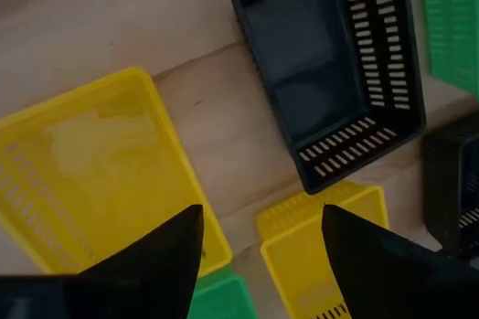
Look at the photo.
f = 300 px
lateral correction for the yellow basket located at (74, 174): left
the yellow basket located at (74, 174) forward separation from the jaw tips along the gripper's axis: 11.4 cm
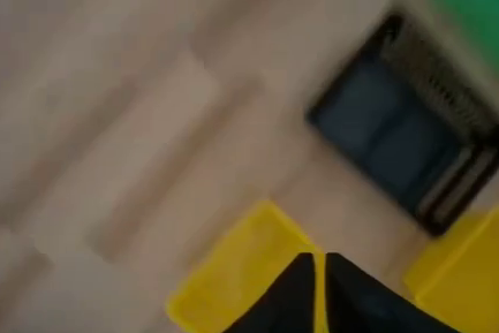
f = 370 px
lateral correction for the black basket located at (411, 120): right
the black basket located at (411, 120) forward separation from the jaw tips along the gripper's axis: 24.5 cm
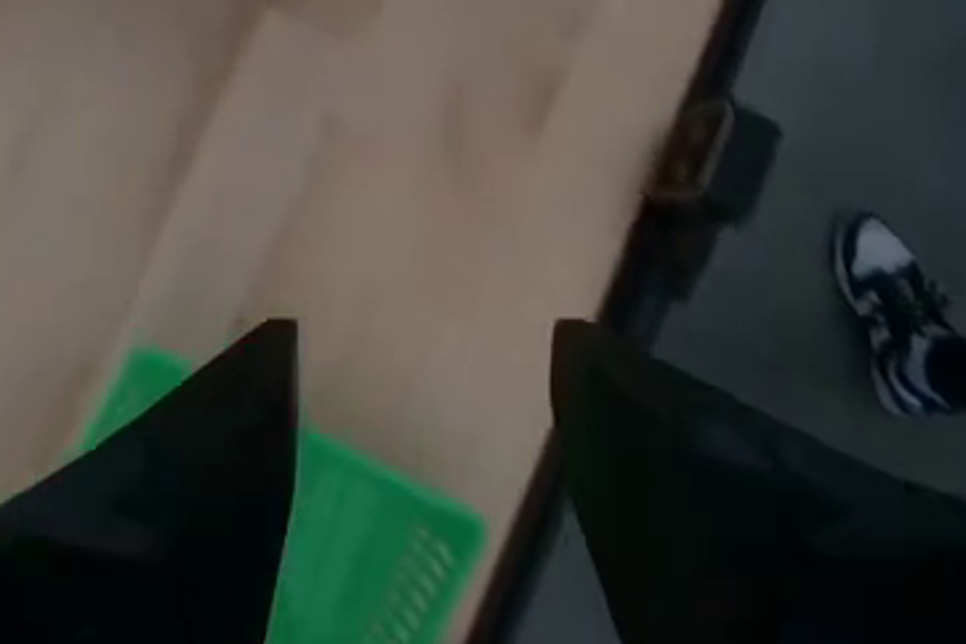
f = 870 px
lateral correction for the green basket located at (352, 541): left
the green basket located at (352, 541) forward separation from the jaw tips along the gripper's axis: 21.1 cm
